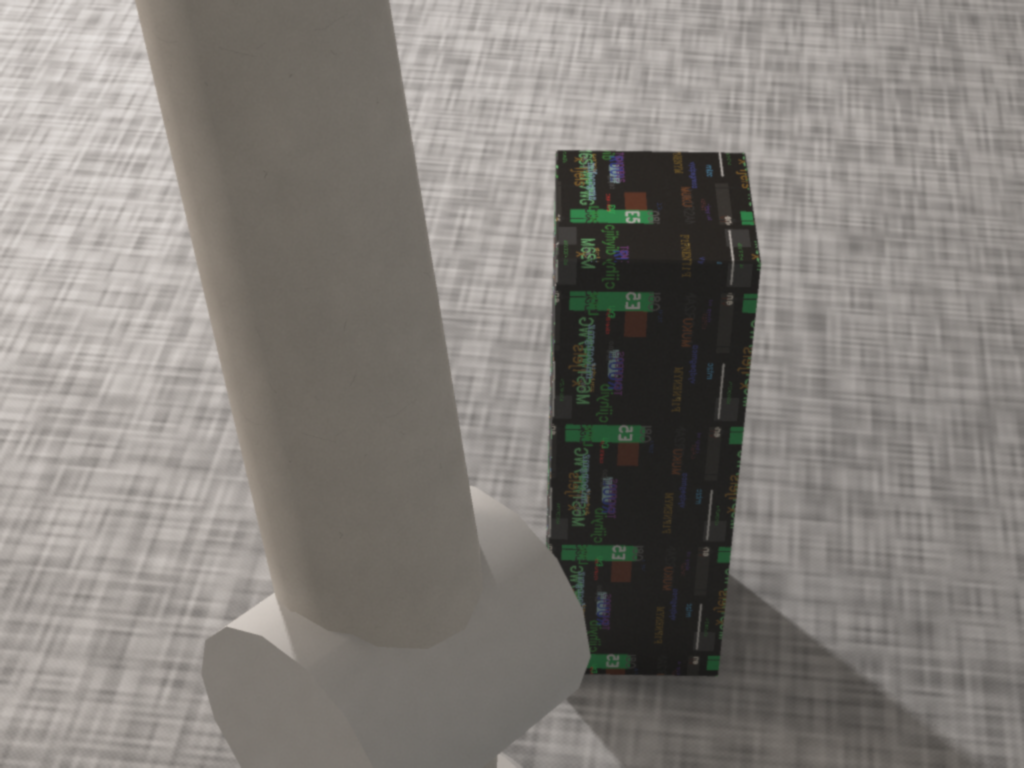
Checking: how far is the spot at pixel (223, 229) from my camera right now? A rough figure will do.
55cm
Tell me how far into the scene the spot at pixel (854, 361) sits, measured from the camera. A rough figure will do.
100cm
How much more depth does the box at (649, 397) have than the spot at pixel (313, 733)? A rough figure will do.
12cm
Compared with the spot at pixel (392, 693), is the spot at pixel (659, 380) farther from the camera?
Yes
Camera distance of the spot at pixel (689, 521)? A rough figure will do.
78cm
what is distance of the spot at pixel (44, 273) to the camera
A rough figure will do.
105cm
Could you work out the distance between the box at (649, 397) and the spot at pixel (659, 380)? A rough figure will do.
1cm
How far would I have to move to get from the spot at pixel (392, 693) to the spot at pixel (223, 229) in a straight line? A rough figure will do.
16cm
